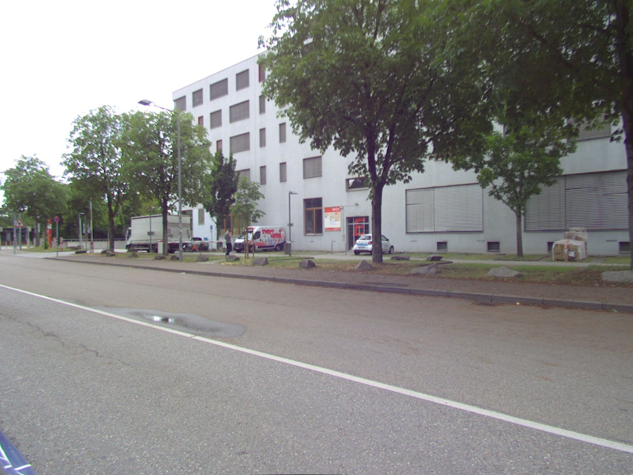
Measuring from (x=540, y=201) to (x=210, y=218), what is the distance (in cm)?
3462

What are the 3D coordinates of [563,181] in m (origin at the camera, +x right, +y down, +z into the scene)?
(15.46, -3.43, 25.21)

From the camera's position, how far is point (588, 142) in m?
24.3

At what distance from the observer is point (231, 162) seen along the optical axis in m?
40.7

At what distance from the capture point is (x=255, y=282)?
13.2 meters

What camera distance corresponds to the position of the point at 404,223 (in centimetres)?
3173

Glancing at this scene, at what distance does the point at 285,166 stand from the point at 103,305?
105 feet

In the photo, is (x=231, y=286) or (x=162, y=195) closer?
(x=231, y=286)

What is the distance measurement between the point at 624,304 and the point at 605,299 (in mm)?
489

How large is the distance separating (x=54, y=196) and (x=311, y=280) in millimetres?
39226

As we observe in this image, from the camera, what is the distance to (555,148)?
2232 cm

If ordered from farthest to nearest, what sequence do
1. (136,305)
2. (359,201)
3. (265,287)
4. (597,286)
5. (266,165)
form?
1. (266,165)
2. (359,201)
3. (265,287)
4. (597,286)
5. (136,305)

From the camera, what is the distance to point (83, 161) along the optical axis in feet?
91.7

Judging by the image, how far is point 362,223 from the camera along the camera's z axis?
37846 millimetres

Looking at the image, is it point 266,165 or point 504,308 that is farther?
point 266,165

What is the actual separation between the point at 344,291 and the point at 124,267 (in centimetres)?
1420

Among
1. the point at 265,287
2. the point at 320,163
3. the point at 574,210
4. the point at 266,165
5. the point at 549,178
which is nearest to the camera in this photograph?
the point at 265,287

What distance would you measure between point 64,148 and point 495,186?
3023cm

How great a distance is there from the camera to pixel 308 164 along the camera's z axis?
124ft

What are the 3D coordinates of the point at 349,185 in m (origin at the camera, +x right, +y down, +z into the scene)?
(3.23, -4.92, 38.64)

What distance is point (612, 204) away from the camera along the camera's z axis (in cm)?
2374

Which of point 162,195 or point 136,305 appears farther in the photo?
point 162,195

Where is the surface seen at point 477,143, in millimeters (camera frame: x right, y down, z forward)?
(5383, -3083, 13429)
